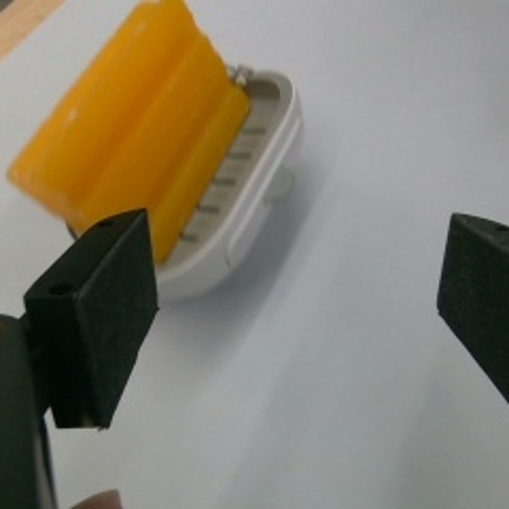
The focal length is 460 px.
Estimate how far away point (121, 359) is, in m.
0.088
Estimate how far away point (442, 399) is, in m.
0.217
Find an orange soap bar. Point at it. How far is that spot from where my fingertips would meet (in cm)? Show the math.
Where the fingertips would meet: at (308, 262), depth ≈ 11.2 cm
Orange soap bar: at (126, 151), depth ≈ 18.8 cm
Forward = object depth − fingertip depth = 18.8 − 11.2 = 7.6 cm
Right of the fingertips ≈ -6.8 cm
Down from the fingertips ≈ -4.4 cm
Total distance = √(forward² + right² + down²) = √(7.6² + (-6.8)² + (-4.4)²) = 11.1 cm
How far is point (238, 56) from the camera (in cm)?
30.8
